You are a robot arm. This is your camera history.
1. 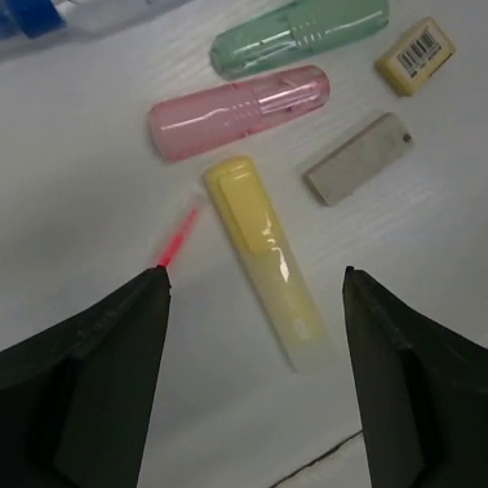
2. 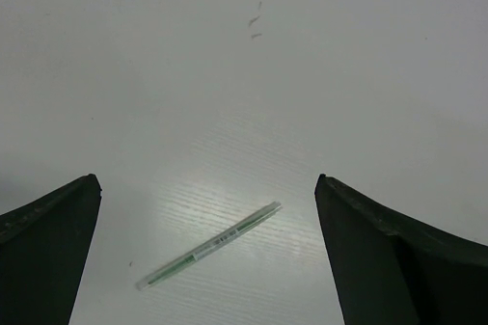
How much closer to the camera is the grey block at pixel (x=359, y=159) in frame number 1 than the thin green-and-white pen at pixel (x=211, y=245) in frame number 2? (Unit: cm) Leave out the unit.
10.6
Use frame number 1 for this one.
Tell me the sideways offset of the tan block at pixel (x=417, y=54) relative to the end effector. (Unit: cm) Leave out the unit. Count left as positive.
-7.5
